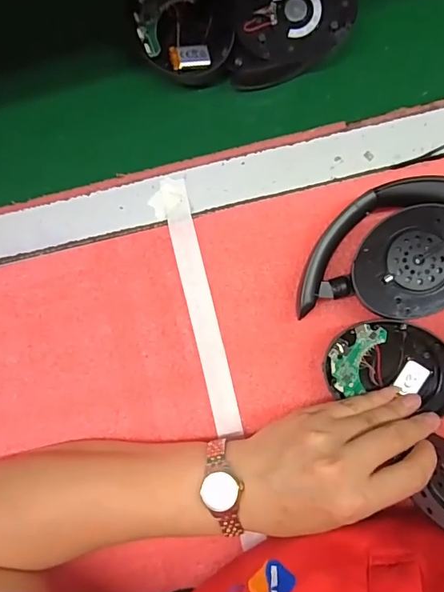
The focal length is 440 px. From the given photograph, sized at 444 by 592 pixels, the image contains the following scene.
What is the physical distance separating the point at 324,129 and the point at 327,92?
3.2 centimetres

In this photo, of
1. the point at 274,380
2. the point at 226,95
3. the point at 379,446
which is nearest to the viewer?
the point at 379,446

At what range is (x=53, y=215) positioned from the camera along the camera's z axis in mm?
370

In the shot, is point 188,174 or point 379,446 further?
point 188,174

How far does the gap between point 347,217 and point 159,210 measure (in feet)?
0.480

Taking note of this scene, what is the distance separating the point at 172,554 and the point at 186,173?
0.292 meters

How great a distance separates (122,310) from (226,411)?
0.110 m

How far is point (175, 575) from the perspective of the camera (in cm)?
32.6

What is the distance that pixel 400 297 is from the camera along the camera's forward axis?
29.2cm

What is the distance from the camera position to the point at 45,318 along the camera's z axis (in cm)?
35.6

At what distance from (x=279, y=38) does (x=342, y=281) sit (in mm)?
181

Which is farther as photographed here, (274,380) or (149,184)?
(149,184)

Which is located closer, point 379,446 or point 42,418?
point 379,446

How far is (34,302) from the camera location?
1.173 ft

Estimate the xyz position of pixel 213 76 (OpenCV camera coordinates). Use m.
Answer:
(-0.006, -0.169, 0.353)

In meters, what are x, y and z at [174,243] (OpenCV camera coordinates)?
(-0.035, -0.039, 0.345)

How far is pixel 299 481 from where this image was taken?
246 millimetres

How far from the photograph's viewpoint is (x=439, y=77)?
1.110 ft

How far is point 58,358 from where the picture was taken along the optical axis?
350mm

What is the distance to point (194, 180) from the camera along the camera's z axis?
0.356 metres

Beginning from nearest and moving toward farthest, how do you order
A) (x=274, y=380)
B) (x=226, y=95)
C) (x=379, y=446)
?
(x=379, y=446) → (x=274, y=380) → (x=226, y=95)

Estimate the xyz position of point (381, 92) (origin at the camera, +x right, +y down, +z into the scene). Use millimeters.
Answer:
(124, -158, 346)

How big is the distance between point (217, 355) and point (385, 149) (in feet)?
0.665
